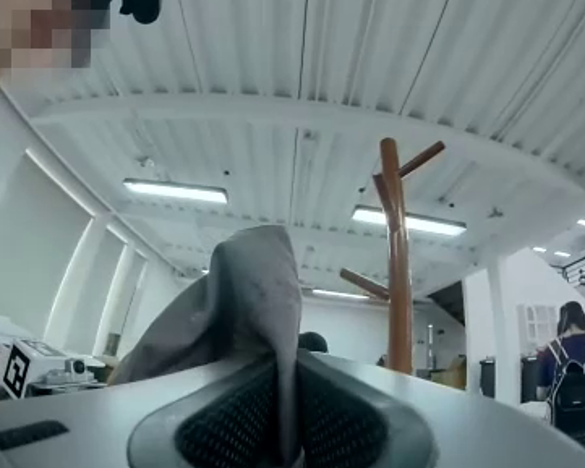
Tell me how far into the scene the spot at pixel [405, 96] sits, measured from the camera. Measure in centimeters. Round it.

146 centimeters

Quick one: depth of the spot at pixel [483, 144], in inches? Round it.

61 inches

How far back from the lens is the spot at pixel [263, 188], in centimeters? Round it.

265 centimeters

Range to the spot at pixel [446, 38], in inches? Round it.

41 inches

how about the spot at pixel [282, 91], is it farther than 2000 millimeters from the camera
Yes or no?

no

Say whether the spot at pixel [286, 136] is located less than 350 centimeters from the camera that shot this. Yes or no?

yes

